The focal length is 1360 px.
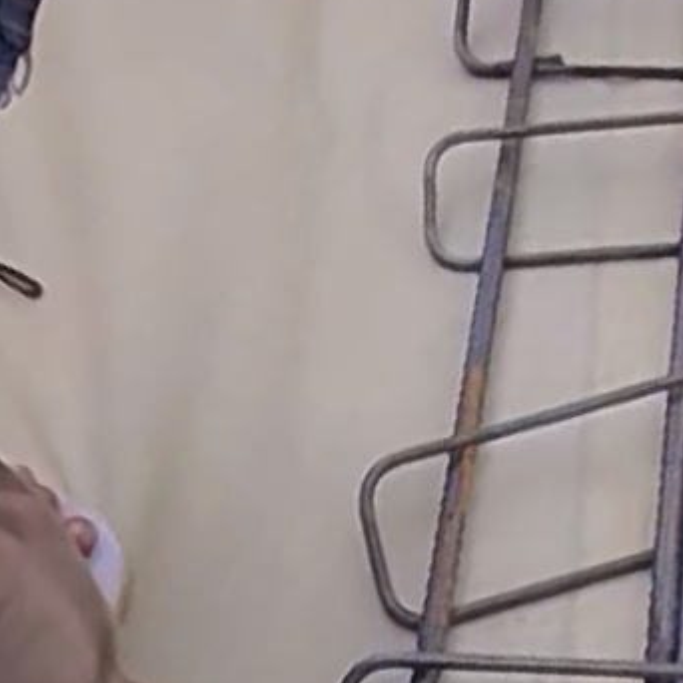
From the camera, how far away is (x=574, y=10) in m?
0.869

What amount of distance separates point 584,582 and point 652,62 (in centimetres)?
37.2

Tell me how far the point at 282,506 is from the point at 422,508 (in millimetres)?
74

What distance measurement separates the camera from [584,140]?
0.779 metres

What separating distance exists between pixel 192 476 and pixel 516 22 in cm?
37.3

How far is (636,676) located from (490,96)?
0.396 m

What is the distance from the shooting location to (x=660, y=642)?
1.827 feet

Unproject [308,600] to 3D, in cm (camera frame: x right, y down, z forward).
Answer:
(-1.5, 12.5, 67.4)

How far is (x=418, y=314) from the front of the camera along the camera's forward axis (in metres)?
0.740

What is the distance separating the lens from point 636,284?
717 millimetres

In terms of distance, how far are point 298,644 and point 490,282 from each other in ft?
0.710

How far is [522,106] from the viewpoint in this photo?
825 millimetres

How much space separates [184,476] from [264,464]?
0.137 feet

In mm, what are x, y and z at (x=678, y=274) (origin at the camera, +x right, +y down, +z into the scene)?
(178, -35, 706)

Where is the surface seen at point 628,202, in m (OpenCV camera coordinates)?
(0.160, -0.077, 0.746)

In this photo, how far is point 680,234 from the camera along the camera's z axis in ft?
2.365

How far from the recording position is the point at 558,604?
605 mm

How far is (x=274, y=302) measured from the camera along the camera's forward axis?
78.6 centimetres
